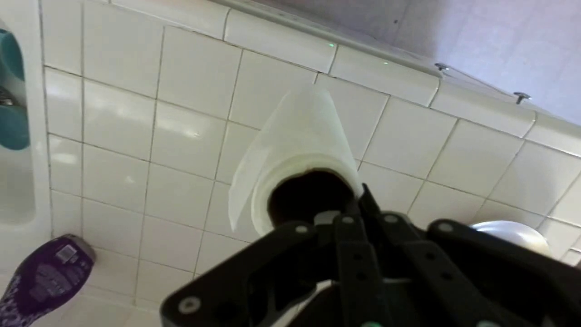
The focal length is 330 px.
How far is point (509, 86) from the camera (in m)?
1.387
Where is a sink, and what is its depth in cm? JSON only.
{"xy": [42, 190], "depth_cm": 60.5}
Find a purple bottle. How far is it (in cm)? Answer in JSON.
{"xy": [52, 277], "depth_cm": 57.9}
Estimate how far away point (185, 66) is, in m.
0.486
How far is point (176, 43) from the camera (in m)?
0.472
